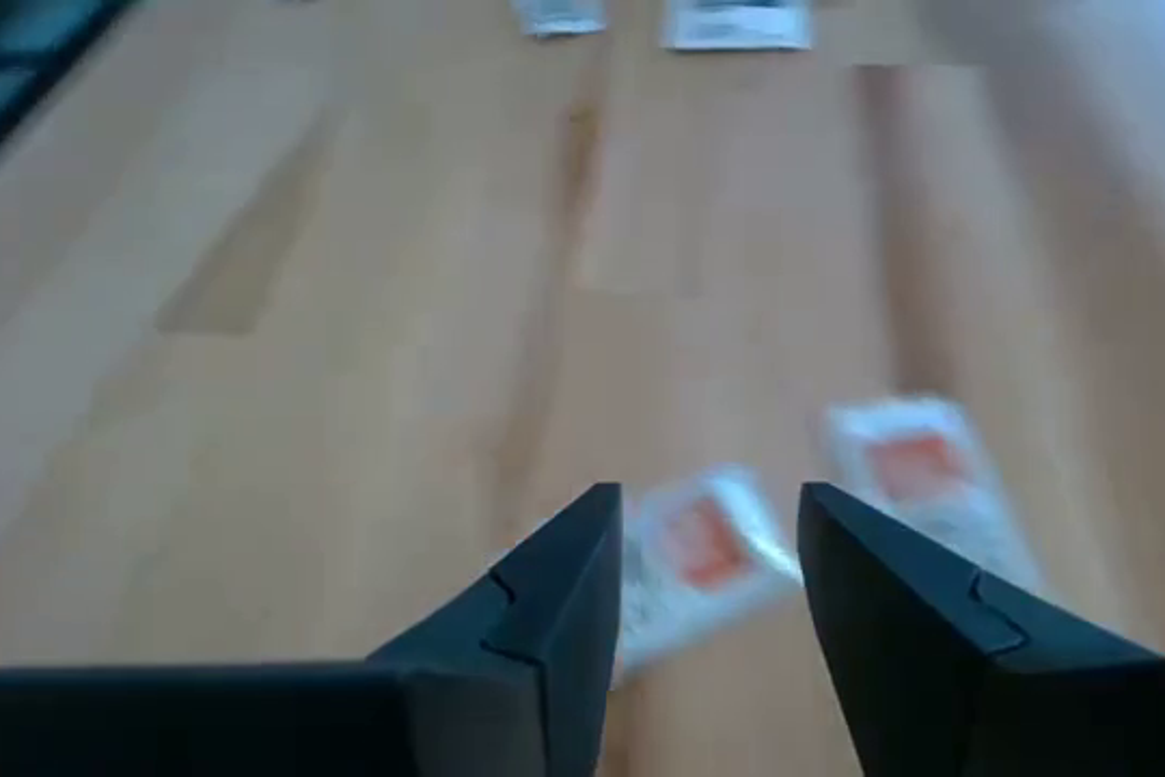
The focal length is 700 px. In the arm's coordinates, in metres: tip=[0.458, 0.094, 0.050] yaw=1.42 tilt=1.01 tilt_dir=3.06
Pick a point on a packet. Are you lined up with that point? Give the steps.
Packet: at (693, 549)
Going straight down, the gripper lands at: (723, 624)
Error right in the picture ≈ -0.006 m
Error up in the picture ≈ 0.016 m
Picture right, in the arm's axes = (cos(yaw), sin(yaw)) = (cos(1.42), sin(1.42)) = (0.150, 0.989)
Picture up, in the arm's axes = (-sin(yaw), cos(yaw)) = (-0.989, 0.150)
Move = error right * picture right + error up * picture up = -0.006 * (0.150, 0.989) + 0.016 * (-0.989, 0.150) = (-0.017, -0.004) m
Goal = tip + move = (0.458, 0.094) + (-0.017, -0.004) = (0.441, 0.090) m
Length of the move = sqrt((-0.017)^2 + (-0.004)^2) = 0.017 m
Lined up (within 0.02 m)? 0.017 < 0.02, so yes
